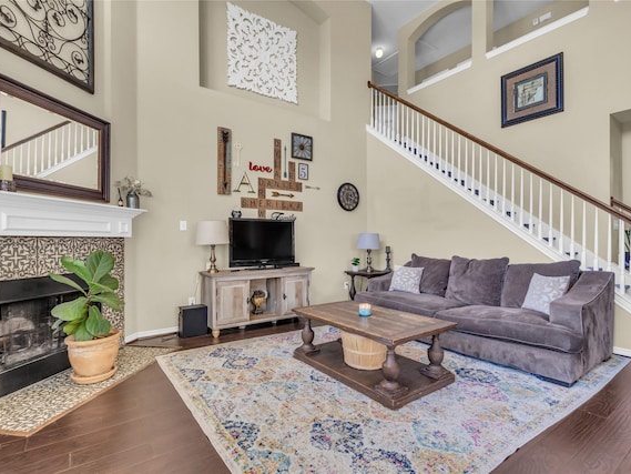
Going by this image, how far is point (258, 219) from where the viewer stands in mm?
4274

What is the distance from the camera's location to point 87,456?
1675mm

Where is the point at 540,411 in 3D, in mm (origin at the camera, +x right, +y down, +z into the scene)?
(1442, 1116, 2115)

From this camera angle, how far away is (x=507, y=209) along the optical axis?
184 inches

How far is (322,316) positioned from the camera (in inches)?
110

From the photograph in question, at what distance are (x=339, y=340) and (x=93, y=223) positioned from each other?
2.61 m

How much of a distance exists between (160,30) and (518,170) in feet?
16.5

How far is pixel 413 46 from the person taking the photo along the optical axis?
679 cm

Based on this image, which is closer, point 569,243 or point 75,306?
point 75,306

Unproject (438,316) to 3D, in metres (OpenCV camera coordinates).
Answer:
(1.22, 0.79, 3.27)

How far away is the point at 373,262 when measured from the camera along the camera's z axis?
5.79 m

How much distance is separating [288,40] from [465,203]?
3.68 meters

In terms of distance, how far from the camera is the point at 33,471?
1.57 m

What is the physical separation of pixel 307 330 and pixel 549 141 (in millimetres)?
4394

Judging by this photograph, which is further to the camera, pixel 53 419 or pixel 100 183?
pixel 100 183

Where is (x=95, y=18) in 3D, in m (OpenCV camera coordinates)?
(-2.18, -2.17, 3.26)

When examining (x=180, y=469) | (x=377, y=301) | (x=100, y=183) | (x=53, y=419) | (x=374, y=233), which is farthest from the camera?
(x=374, y=233)

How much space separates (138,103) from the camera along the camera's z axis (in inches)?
145

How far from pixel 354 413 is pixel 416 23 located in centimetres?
712

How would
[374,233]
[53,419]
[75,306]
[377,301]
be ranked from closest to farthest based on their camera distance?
[53,419] < [75,306] < [377,301] < [374,233]

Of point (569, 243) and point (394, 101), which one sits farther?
point (394, 101)

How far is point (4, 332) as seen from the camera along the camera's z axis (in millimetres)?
2400

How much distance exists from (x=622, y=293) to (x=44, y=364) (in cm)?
505
